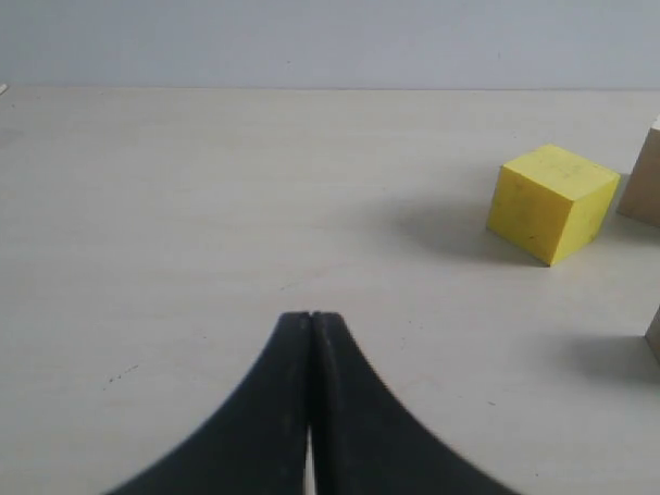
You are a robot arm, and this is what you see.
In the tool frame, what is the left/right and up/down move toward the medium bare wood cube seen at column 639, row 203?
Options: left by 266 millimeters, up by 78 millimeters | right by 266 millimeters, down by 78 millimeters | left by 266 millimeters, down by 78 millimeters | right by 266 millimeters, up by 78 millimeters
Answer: right by 266 millimeters, down by 78 millimeters
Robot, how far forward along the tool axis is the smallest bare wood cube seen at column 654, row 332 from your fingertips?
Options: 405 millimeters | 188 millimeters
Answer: 188 millimeters
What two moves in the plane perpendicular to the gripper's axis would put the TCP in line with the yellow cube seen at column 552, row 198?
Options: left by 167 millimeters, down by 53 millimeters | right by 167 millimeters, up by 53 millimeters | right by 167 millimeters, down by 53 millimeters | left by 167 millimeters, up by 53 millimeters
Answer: right by 167 millimeters, down by 53 millimeters
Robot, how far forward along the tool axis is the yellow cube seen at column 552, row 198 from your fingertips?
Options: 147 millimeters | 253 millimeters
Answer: 253 millimeters
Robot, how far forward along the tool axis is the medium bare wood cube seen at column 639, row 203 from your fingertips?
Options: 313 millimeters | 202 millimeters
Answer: 313 millimeters
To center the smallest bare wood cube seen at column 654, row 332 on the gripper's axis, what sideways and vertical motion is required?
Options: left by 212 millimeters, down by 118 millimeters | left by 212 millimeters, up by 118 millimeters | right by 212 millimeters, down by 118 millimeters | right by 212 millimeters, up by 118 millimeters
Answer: right by 212 millimeters, down by 118 millimeters
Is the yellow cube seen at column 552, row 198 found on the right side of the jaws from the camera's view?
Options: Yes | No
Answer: Yes
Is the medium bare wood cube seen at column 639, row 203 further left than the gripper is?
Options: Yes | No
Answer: No
